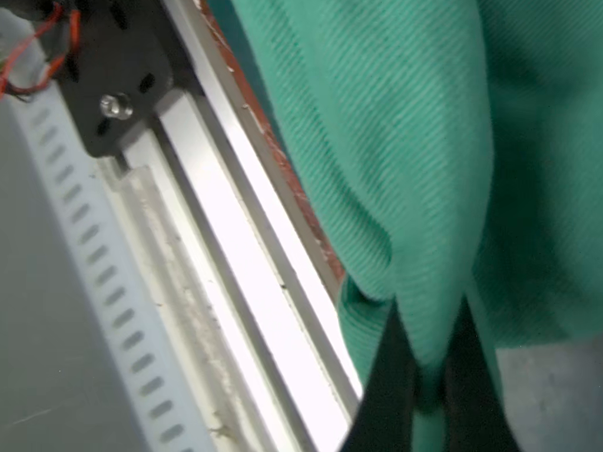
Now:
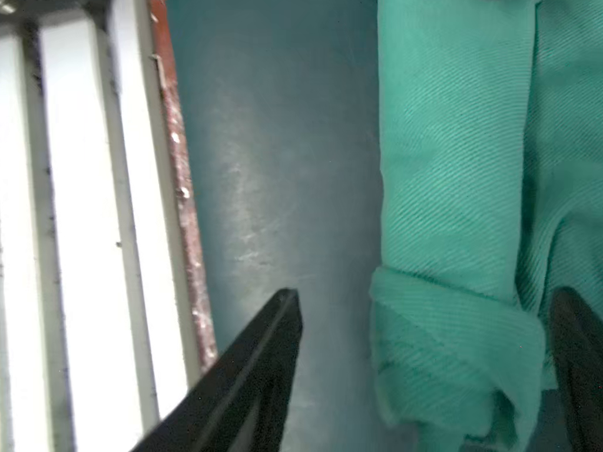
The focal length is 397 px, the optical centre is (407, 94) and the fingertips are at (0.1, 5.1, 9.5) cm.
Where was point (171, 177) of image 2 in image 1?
[296, 205]
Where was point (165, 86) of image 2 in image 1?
[263, 131]
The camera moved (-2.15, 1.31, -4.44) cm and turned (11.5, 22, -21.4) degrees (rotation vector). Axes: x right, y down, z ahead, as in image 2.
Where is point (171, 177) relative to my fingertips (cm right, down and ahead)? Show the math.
Match in image 1: (296, 205)
Lens distortion: small
Without the rotation = (296, 205) rotated by (-11.5, -22, 21.4) degrees = (18, 236)
Disparity in x = 18 - 171 = -153 px
Pixels from centre = 18 - 407 = -389 px
Depth = (focal length · move right - pixels from centre · move ahead) / disparity = (397 · (-2.15) - (-389) · (-4.44)) / (-153) = (-853.55 - 1727.16) / (-153) = -2580.71 / (-153) = 16.9 cm
Right of the camera ≈ -10.1 cm
Down from the camera ≈ 3.3 cm
From the fingertips = (right, down, depth) - fingertips = (-10.1, 3.3, 16.9) - (0.1, 5.1, 9.5) = (-10.2, -1.8, 7.4) cm
Between the fingers? no
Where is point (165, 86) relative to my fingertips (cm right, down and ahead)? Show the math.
Match in image 1: (263, 131)
Lens distortion: small
Without the rotation = (263, 131) rotated by (-11.5, -22, 21.4) degrees = (23, 127)
Disparity in x = 23 - 165 = -142 px
Pixels from centre = 23 - 407 = -384 px
Depth = (focal length · move right - pixels from centre · move ahead) / disparity = (397 · (-2.15) - (-384) · (-4.44)) / (-142) = (-853.55 - 1704.96) / (-142) = -2558.51 / (-142) = 18.0 cm
Right of the camera = (x - centre x) · depth / focal length = (165 - 407) · 18.0 / 397 = -11.0 cm
Down from the camera = (y - centre y) · depth / focal length = (86 - 94) · 18.0 / 397 = -0.4 cm
From the fingertips = (right, down, depth) - fingertips = (-11.0, -0.4, 18.0) - (0.1, 5.1, 9.5) = (-11.1, -5.5, 8.5) cm
Between the fingers? no
